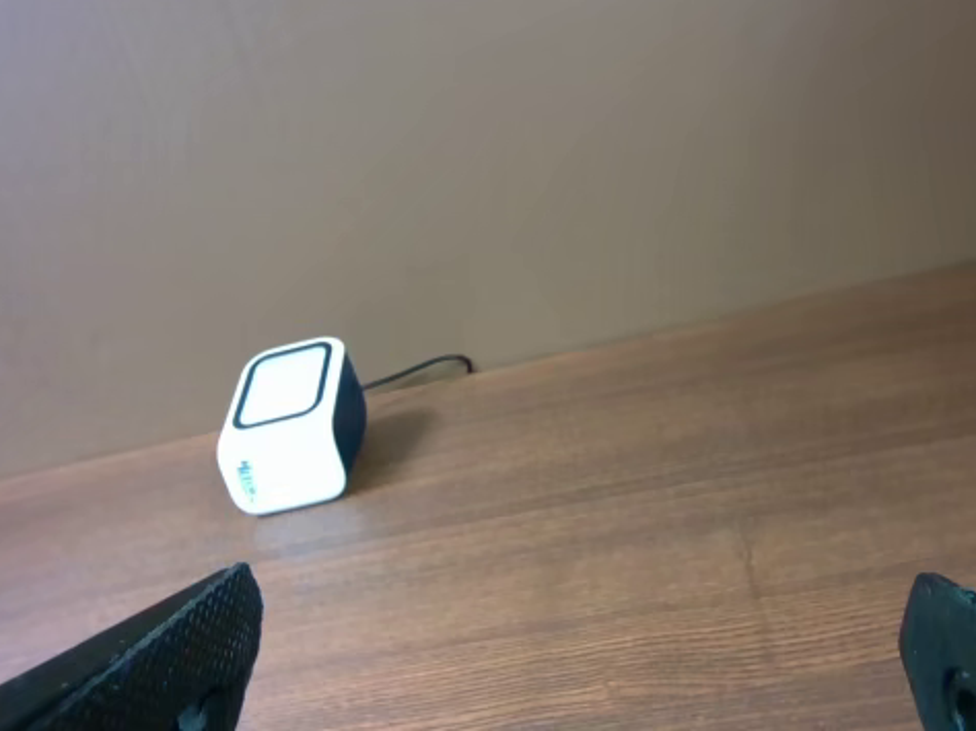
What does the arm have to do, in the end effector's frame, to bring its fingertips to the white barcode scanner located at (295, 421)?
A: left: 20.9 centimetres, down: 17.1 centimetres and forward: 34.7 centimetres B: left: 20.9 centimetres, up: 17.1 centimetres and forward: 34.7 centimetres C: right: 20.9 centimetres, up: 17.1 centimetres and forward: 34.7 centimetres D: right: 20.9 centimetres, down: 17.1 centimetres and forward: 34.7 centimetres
A
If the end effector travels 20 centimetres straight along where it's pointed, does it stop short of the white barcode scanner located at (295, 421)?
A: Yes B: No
A
